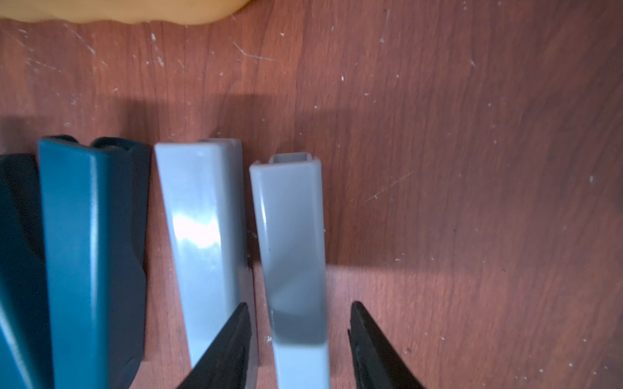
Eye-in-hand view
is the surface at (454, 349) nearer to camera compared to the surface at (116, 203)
No
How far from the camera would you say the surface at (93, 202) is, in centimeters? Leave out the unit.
8.8
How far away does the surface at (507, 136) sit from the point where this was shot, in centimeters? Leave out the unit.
11.6
